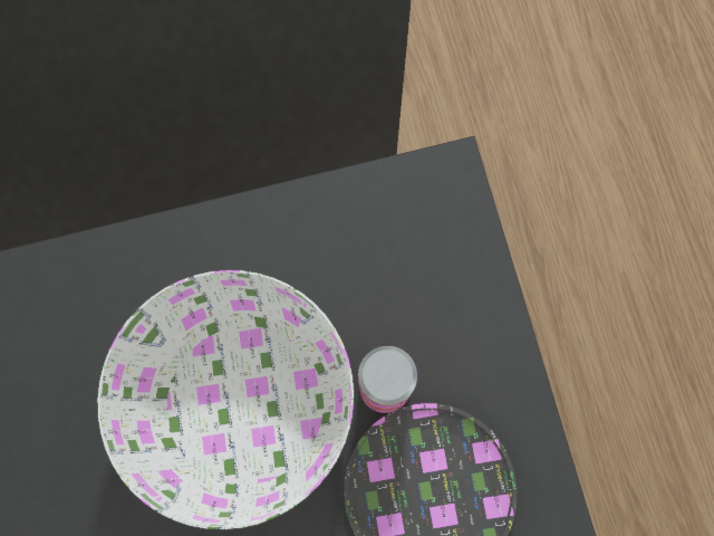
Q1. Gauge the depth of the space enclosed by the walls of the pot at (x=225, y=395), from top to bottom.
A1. approximately 122 mm

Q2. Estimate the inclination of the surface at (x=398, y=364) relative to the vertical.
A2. approximately 90°

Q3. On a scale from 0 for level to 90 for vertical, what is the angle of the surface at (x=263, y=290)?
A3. approximately 80°

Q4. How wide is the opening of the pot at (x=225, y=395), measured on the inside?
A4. approximately 228 mm

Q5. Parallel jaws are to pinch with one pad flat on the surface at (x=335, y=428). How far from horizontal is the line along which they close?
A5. approximately 22°

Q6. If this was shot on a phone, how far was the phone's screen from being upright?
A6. approximately 77°

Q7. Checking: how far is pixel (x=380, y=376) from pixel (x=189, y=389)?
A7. approximately 239 mm

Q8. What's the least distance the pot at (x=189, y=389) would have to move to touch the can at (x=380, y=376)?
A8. approximately 5 mm

